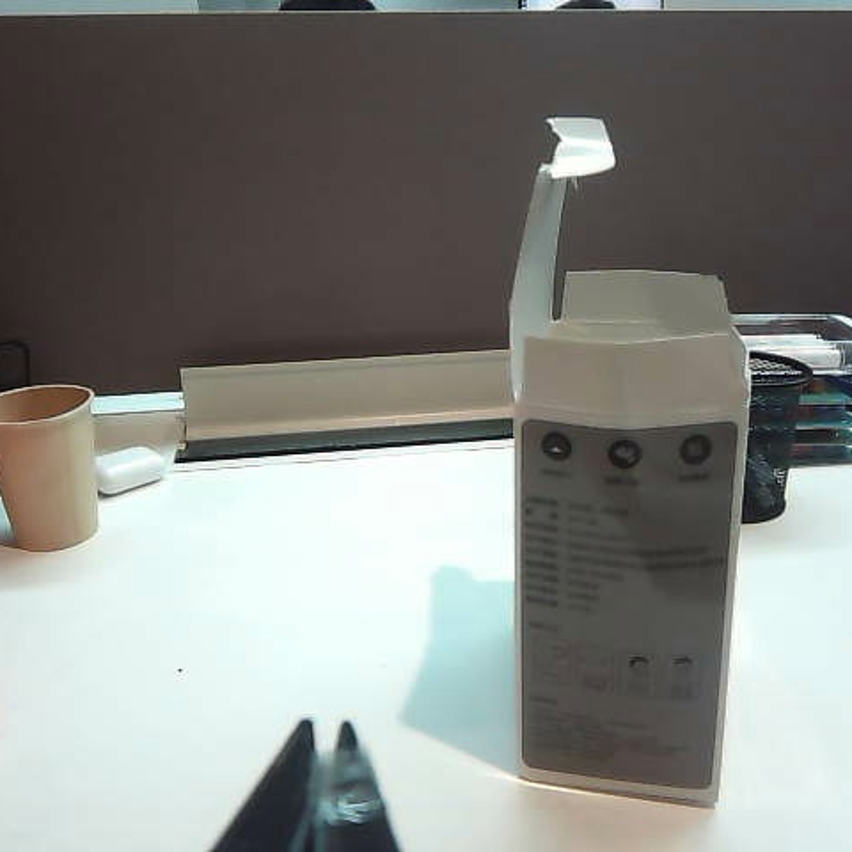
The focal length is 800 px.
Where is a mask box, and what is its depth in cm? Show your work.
Location: (634, 535)
Edge pixels: (515, 462), (742, 462)
Size in pixels = 742 - 515 = 227 px
True size ≈ 7.6 cm
Distance from the camera = focal length · true size / size in pixels = 800 · 7.6 / 227 = 26.8 cm
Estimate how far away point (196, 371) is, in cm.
73.0
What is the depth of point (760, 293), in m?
0.811
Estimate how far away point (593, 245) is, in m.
0.769
